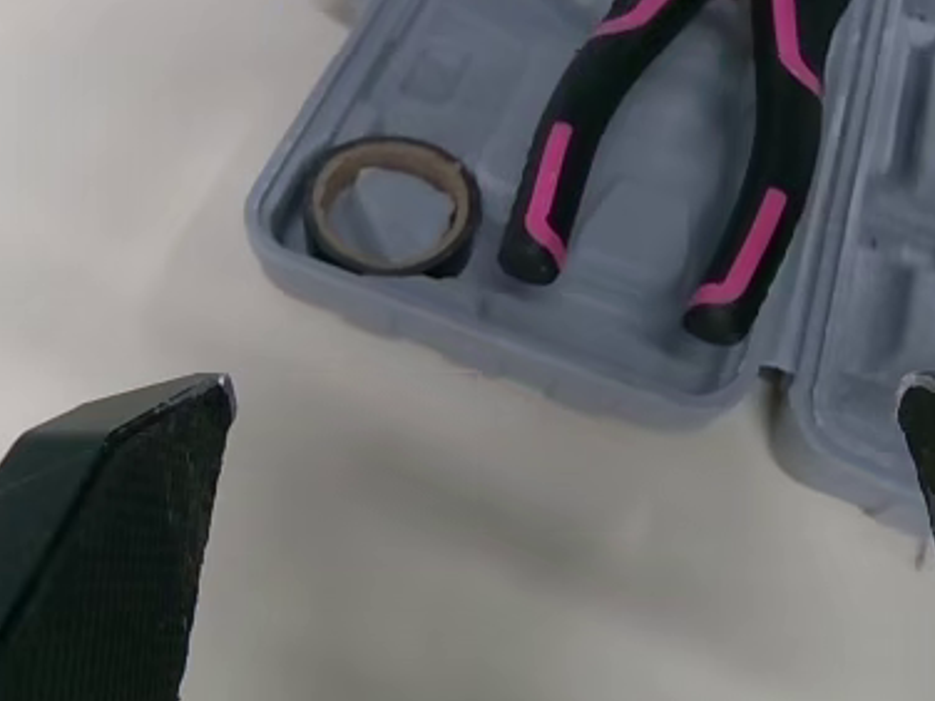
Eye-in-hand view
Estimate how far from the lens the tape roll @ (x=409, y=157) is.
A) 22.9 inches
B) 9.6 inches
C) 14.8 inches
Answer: B
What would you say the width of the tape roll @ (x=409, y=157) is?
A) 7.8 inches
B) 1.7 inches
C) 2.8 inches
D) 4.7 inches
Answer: B
